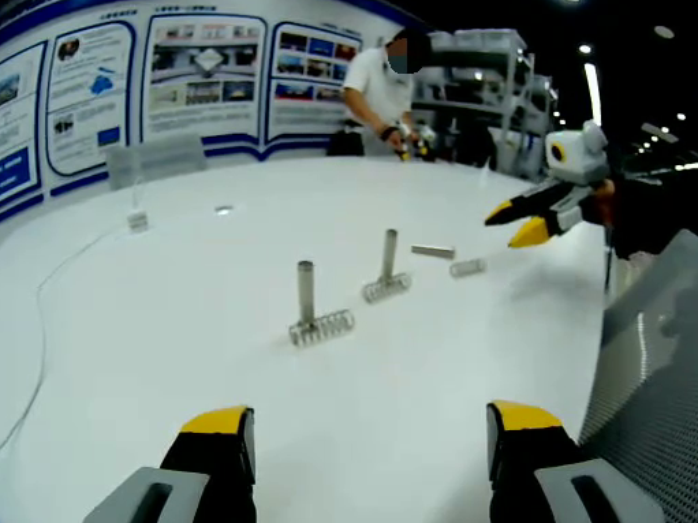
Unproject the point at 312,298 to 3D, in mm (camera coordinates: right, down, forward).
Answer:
(-28, 28, 220)

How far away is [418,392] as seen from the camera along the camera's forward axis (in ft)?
0.583

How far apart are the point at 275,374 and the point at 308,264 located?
83 millimetres

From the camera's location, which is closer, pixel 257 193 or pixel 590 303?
pixel 590 303

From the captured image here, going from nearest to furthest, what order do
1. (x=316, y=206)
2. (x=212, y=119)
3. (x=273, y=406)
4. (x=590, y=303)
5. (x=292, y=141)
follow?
(x=273, y=406), (x=590, y=303), (x=316, y=206), (x=212, y=119), (x=292, y=141)

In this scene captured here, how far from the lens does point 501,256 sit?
1.295 ft

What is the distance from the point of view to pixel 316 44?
6.782ft

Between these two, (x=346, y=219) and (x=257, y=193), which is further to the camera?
(x=257, y=193)

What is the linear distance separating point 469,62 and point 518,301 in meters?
2.695

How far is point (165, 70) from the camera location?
1.405 m

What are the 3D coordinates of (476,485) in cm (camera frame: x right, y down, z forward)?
(6.9, 12.3, 11.2)

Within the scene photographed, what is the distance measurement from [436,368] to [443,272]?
16.1 cm

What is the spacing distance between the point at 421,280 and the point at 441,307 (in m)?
0.053

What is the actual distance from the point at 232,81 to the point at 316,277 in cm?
224.7

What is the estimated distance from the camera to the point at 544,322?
0.816 feet

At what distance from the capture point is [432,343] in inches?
8.79

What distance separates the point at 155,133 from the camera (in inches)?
62.67

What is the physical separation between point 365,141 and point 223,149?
49.21 inches

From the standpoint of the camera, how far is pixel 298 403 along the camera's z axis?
166 mm

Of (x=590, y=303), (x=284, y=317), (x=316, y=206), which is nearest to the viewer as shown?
(x=284, y=317)

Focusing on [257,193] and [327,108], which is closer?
[257,193]

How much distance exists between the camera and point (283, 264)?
1.089 ft

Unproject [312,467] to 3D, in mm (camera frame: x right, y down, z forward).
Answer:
(-21, 110, 126)
